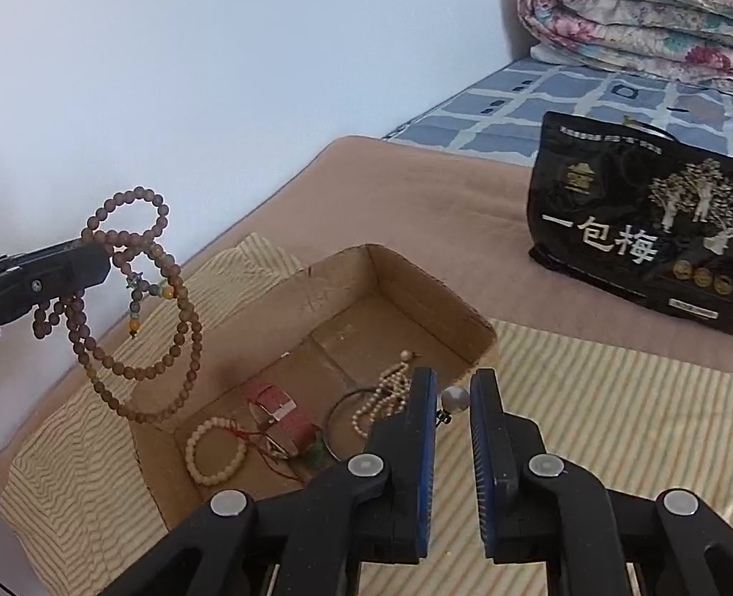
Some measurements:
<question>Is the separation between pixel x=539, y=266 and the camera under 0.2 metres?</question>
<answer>nope</answer>
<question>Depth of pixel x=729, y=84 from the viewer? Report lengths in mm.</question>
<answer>665 millimetres</answer>
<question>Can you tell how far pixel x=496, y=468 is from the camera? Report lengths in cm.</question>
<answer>8 centimetres</answer>
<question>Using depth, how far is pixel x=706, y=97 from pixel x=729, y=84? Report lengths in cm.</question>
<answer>11 centimetres</answer>
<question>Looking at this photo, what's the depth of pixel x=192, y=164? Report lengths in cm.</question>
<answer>53 centimetres</answer>
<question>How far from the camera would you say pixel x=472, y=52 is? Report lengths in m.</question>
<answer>0.89 metres</answer>
